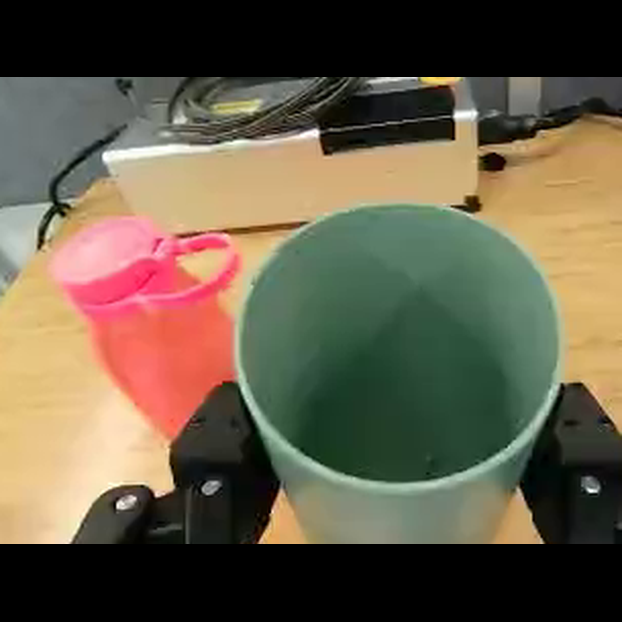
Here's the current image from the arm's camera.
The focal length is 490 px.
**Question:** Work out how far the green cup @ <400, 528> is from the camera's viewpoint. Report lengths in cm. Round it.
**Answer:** 11 cm.

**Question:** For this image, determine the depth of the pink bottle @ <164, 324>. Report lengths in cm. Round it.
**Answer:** 23 cm.

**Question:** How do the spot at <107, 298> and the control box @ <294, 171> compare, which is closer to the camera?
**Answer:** The spot at <107, 298>.

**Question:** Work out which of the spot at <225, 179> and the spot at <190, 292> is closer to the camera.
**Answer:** The spot at <190, 292>.

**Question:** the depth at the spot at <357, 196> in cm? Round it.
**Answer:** 45 cm.

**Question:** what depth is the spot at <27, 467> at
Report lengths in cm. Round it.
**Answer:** 37 cm.

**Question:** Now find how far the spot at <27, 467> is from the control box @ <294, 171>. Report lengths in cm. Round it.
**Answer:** 29 cm.

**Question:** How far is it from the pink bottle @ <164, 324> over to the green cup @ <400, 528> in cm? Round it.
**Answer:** 16 cm.

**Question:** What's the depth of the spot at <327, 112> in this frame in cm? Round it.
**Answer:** 42 cm.

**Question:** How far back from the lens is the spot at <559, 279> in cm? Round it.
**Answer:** 35 cm.

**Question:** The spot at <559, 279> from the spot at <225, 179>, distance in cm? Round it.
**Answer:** 31 cm.

